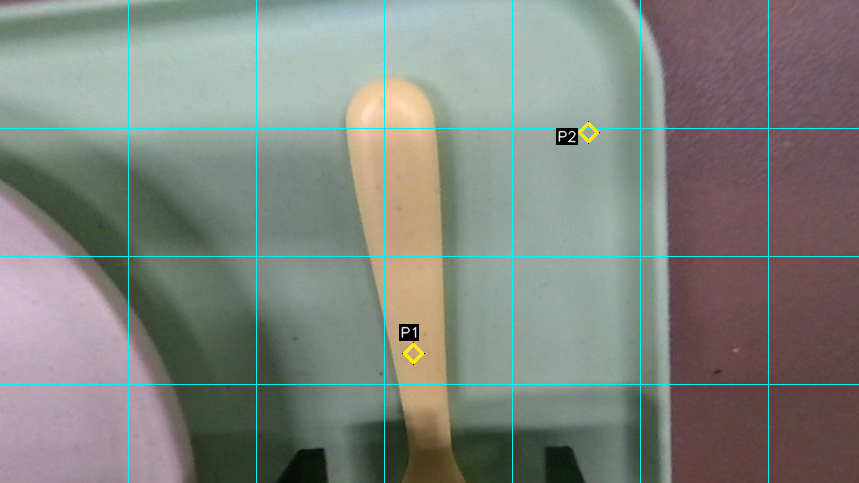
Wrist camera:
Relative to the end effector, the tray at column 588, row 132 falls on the right.
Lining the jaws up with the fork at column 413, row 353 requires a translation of 0.005 m to the left and 0.039 m up.
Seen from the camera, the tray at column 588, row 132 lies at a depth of 0.141 m.
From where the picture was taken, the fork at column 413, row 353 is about 0.148 m away.
